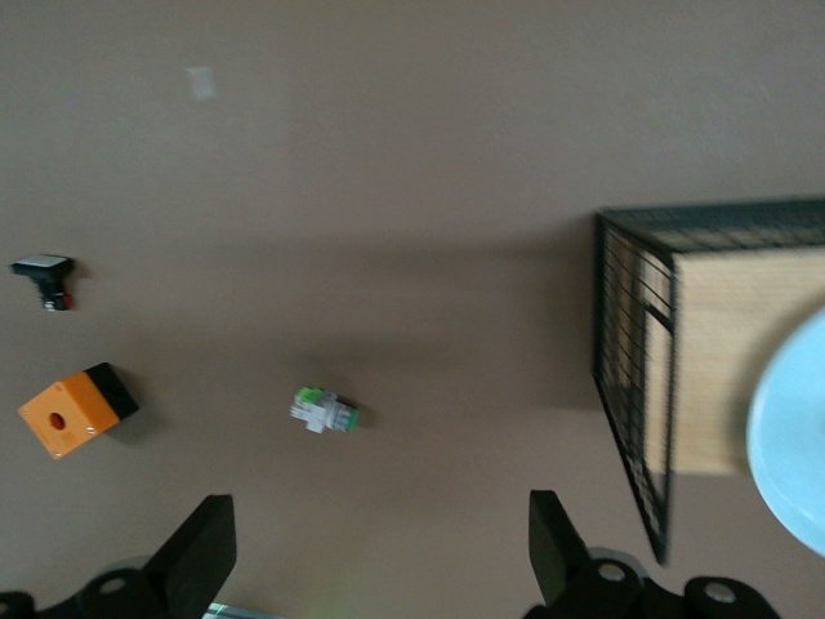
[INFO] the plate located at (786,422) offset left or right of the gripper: Right: 23.0cm.
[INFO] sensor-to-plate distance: 29.4cm.
